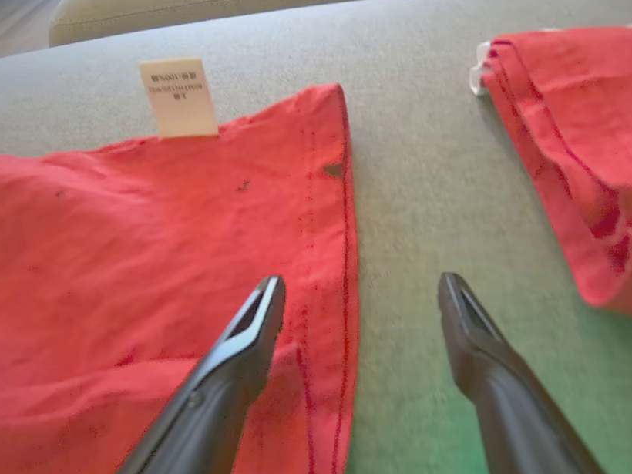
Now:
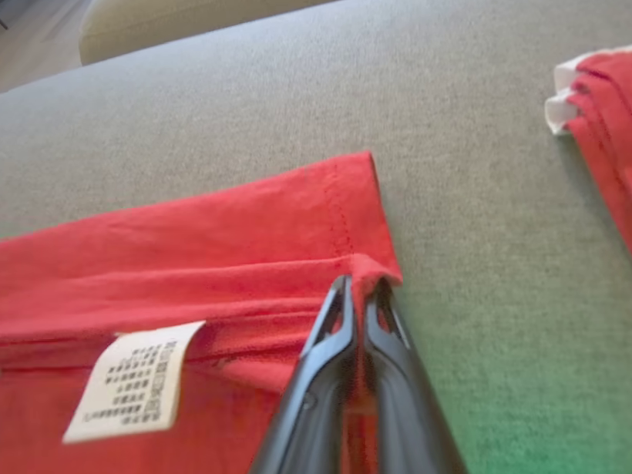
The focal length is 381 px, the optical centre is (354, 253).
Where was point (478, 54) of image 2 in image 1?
[422, 43]
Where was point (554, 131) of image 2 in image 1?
[475, 92]
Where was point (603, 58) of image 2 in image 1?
[508, 35]
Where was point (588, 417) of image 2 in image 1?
[491, 269]
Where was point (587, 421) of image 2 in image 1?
[491, 272]
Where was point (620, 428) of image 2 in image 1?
[514, 276]
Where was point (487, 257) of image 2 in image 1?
[422, 172]
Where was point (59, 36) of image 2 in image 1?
[15, 36]
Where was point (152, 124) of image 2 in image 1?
[136, 83]
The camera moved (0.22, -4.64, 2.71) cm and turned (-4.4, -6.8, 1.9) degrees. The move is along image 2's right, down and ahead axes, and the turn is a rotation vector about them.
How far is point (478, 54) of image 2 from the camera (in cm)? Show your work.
Match in image 1: (422, 43)
Lens distortion: small
Without the rotation = (422, 43) rotated by (4.4, 6.8, -1.9) degrees = (466, -7)
Shift in y = -7 - 54 = -61 px
Pixels from centre = -7 - 253 = -260 px
Depth = (focal length * move down - pixels from centre * move ahead) / shift = (381 * (-4.64) - (-260) * 2.71) / (-61) = (-1767.84 - (-704.6)) / (-61) = -1063.24 / (-61) = 17.4 cm
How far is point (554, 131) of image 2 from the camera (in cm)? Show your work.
Match in image 1: (475, 92)
Lens distortion: small
Without the rotation = (475, 92) rotated by (4.4, 6.8, -1.9) degrees = (526, 42)
Shift in y = 42 - 131 = -89 px
Pixels from centre = 42 - 253 = -211 px
Depth = (focal length * move down - pixels from centre * move ahead) / shift = (381 * (-4.64) - (-211) * 2.71) / (-89) = (-1767.84 - (-571.81)) / (-89) = -1196.03 / (-89) = 13.4 cm
